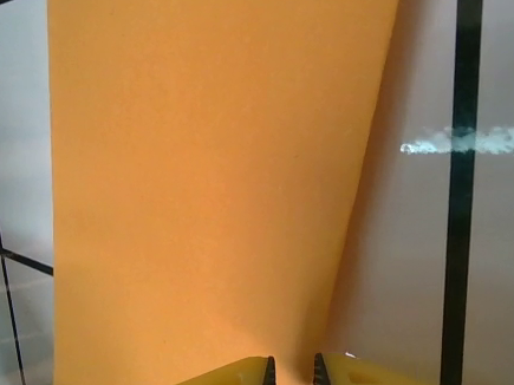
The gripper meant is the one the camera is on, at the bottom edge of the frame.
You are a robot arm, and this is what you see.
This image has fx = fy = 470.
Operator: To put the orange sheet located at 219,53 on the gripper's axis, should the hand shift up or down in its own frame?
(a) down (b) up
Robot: (b)
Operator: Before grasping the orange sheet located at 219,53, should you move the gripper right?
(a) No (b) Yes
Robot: (a)
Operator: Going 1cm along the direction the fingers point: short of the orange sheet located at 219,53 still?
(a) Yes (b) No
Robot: (a)
